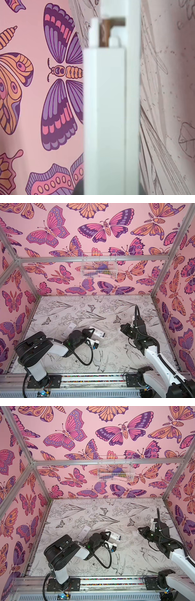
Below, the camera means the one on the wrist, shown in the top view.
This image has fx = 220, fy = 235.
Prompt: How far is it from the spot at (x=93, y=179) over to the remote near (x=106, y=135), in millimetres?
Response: The spot at (x=93, y=179) and the remote near (x=106, y=135) are 13 millimetres apart.

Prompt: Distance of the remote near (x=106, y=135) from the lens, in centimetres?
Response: The distance from the camera to the remote near (x=106, y=135) is 6.4 centimetres.

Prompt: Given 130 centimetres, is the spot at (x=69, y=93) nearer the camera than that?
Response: yes

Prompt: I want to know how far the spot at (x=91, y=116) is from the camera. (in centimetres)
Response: The distance from the camera to the spot at (x=91, y=116) is 6.4 centimetres.

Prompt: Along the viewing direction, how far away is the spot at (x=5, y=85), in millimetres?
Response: The spot at (x=5, y=85) has a depth from the camera of 573 millimetres.

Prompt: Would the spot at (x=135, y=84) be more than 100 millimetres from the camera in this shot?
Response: no

